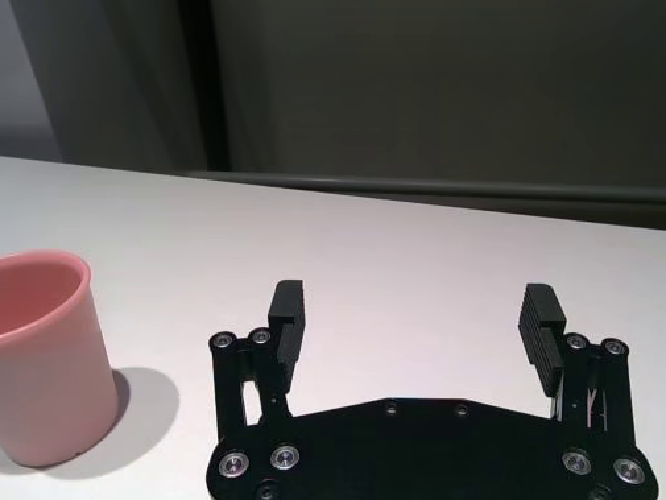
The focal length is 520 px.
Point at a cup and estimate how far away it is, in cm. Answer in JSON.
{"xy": [33, 352], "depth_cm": 20.9}
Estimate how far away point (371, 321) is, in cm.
33.3
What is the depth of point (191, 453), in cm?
25.0
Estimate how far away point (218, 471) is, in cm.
10.3
